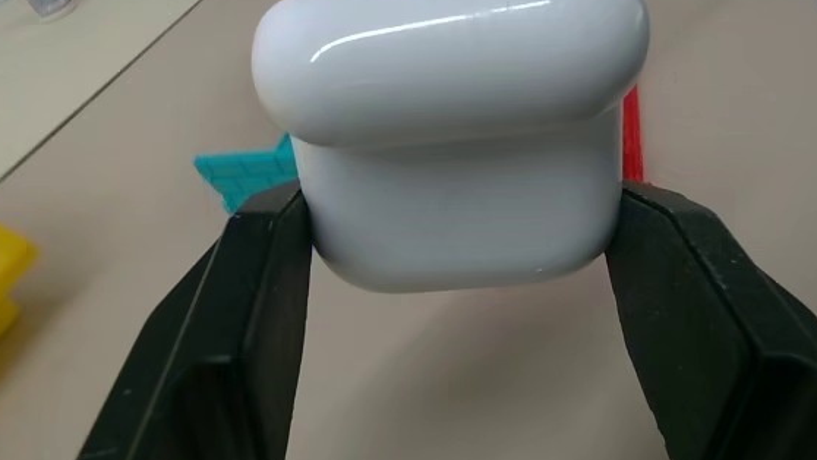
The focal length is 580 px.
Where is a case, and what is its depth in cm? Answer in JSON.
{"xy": [454, 113], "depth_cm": 7.2}
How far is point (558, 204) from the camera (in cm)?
8.4
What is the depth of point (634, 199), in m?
0.086
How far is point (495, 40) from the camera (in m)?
0.068
